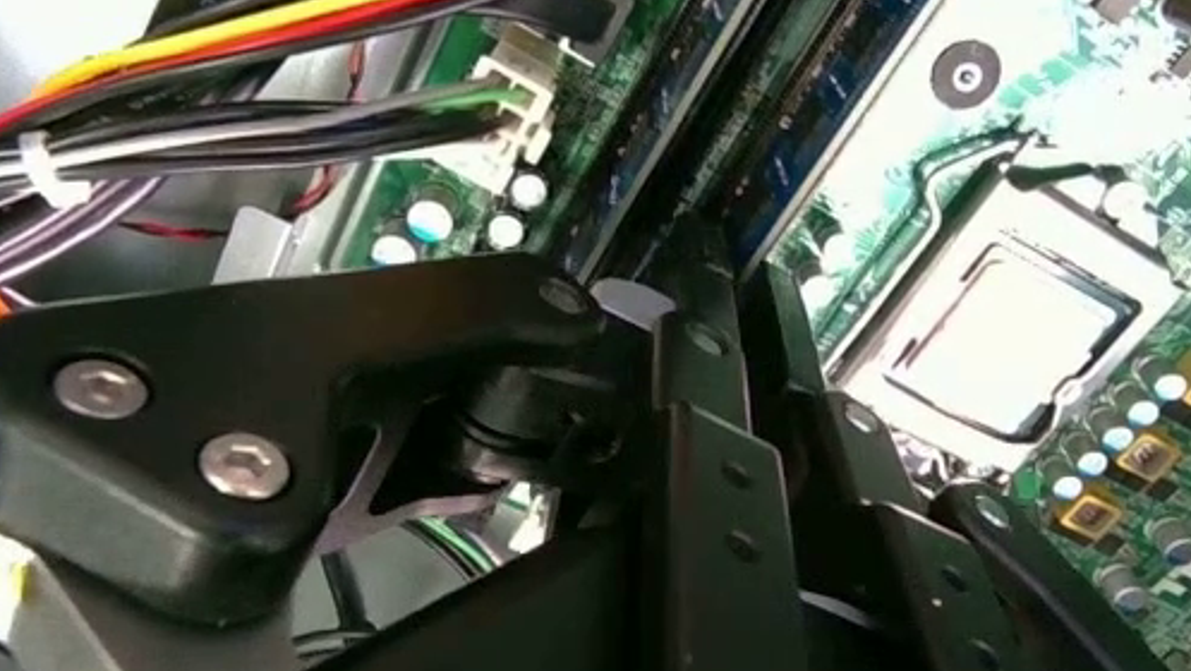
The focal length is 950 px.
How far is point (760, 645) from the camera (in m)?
0.076
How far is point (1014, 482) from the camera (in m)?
0.203
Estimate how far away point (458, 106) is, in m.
0.131
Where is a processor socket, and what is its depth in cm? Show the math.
Location: (1029, 295)
Edges: (924, 440), (1093, 213)
Span in the image = √((1093 − 924)² + (440 − 213)²) = 283 px
True span ≈ 5.4 cm
Distance from the camera = focal length × true span ÷ span in the image = 950 × 5.4 ÷ 283 = 18.1 cm
